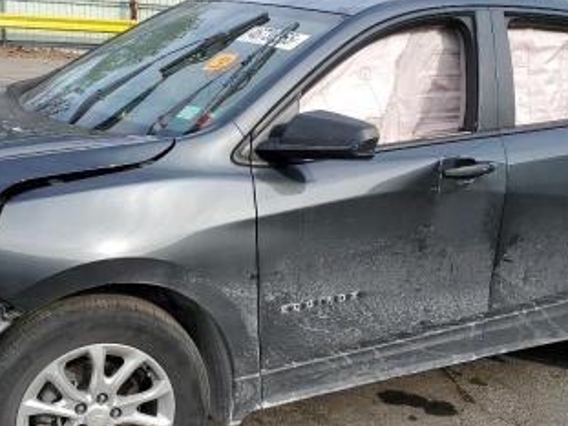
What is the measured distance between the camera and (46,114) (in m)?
3.89

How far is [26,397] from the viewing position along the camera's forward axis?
9.78 feet

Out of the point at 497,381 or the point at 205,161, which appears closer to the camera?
the point at 205,161

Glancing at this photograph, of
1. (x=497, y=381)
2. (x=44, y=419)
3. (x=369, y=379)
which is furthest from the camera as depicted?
(x=497, y=381)

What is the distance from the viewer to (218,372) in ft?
11.1

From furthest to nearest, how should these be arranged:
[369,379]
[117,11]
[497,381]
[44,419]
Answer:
[117,11] > [497,381] > [369,379] > [44,419]

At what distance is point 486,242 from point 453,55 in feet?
2.48

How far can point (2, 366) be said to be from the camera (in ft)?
9.62

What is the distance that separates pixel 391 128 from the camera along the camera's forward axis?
12.3 feet

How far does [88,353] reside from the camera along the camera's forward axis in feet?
10.0

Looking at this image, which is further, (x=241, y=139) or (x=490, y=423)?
(x=490, y=423)

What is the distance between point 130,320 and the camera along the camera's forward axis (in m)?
3.09

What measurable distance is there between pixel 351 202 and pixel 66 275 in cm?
109

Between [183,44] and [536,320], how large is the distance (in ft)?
6.26

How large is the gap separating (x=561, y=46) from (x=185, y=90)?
171 centimetres

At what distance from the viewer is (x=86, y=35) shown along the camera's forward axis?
2141 centimetres

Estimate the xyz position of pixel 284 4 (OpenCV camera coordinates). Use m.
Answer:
(0.00, -0.87, 4.12)

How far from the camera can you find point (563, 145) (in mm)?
4128

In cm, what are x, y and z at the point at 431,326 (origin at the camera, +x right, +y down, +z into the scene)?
(58, 45, 386)

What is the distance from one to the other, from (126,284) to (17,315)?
14.2 inches

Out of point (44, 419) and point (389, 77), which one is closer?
point (44, 419)

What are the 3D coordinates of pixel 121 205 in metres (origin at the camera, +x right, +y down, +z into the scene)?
(-0.52, -0.02, 3.08)

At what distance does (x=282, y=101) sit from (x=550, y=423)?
1.90m
